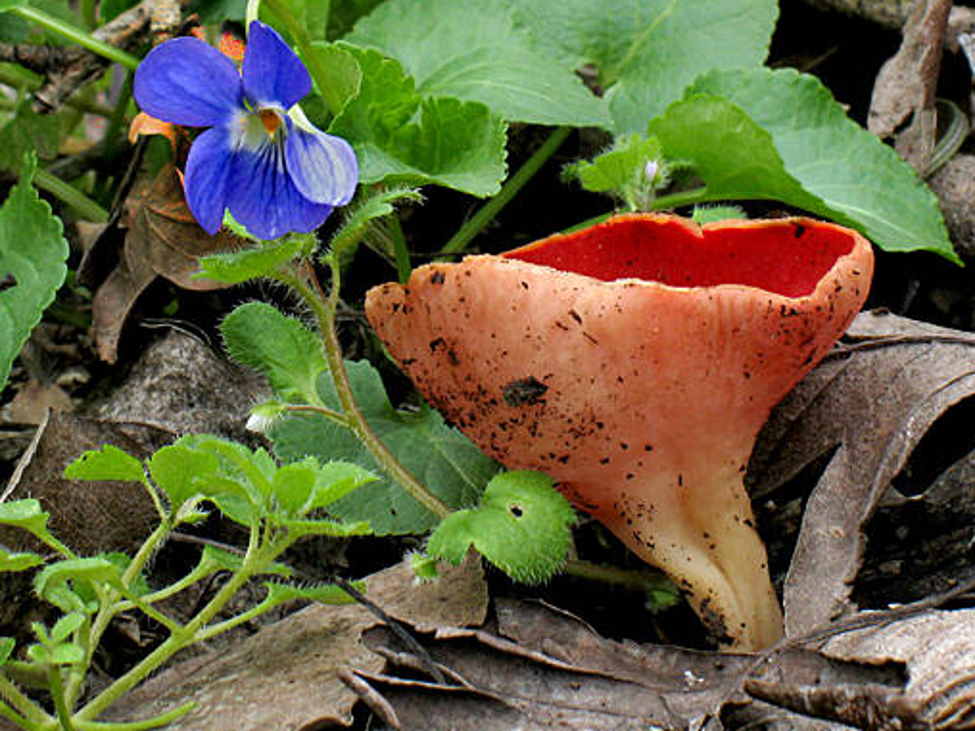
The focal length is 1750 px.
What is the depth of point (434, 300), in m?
0.128
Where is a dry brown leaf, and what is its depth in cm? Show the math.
Position in the image: (146, 254)
Edge pixels: (95, 338), (185, 198)
Size in pixels = √((185 − 95)² + (338 − 198)²) = 166 px
Physical size ≈ 1.6 cm
Depth = focal length × physical size / size in pixels = 1750 × 1.6 / 166 = 16.9 cm
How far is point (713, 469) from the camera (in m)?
0.136
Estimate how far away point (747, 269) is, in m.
0.147
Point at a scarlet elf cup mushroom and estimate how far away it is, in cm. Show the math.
Position in the image: (638, 377)
Edge pixels: (369, 292), (764, 415)
Size in pixels = √((764 − 369)² + (415 − 292)²) = 414 px
Physical size ≈ 3.1 cm
Depth = focal length × physical size / size in pixels = 1750 × 3.1 / 414 = 13.1 cm
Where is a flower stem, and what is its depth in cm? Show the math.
Position in the image: (352, 403)
Edge pixels: (290, 275), (438, 517)
Size in pixels = √((438 − 290)² + (517 − 275)²) = 284 px
Physical size ≈ 2.2 cm
Depth = focal length × physical size / size in pixels = 1750 × 2.2 / 284 = 13.6 cm
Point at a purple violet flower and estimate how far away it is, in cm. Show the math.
Position in the image: (248, 135)
Edge pixels: (167, 41), (321, 223)
Size in pixels = √((321 − 167)² + (223 − 41)²) = 238 px
Physical size ≈ 1.8 cm
Depth = focal length × physical size / size in pixels = 1750 × 1.8 / 238 = 13.2 cm
